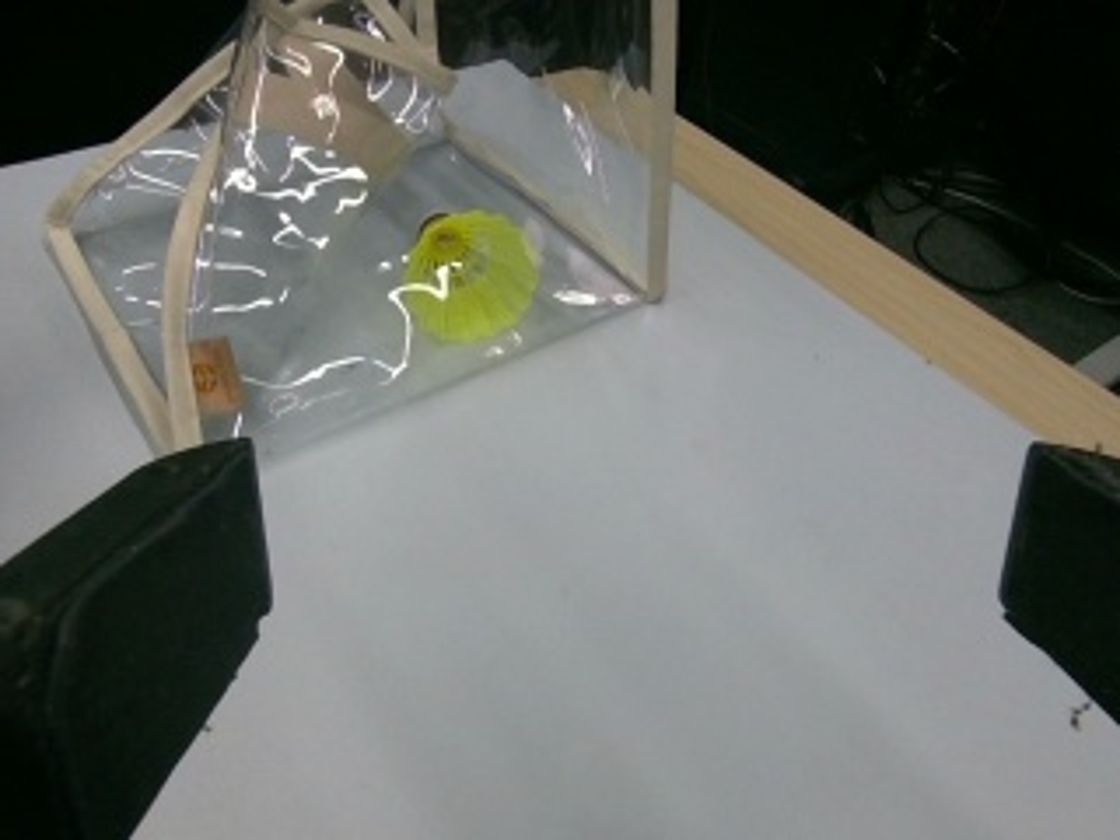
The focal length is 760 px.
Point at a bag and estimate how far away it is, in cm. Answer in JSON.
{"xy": [302, 176], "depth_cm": 34.9}
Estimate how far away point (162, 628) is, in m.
0.066
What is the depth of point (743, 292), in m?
0.421
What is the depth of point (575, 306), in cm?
39.9
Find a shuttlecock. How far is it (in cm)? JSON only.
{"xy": [474, 274], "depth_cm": 38.1}
